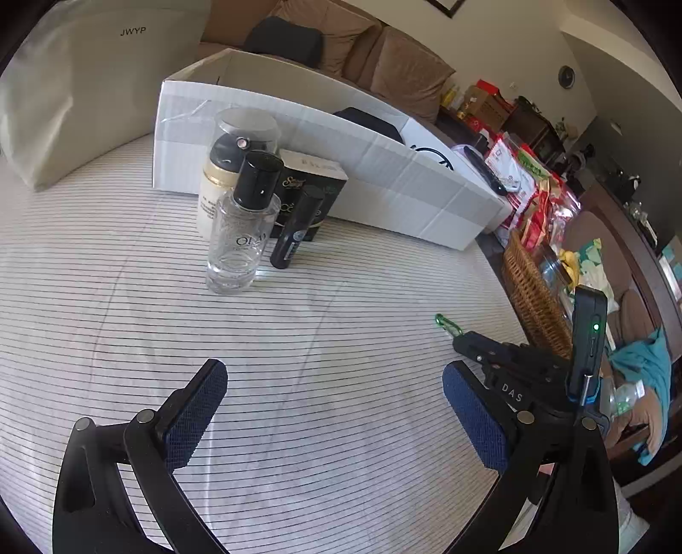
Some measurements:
From the viewpoint of this photo, the spot at (293, 123) is 6 in away.
Seen from the camera, the spot at (273, 359) lies at a depth of 6 in.
From the viewpoint of this photo, the spot at (267, 92) is 14 in away.
Along the optical axis, the spot at (387, 264) lies beyond the spot at (314, 211) by 4 in.
The spot at (387, 264) and the spot at (347, 125) sit about 6 in from each other.
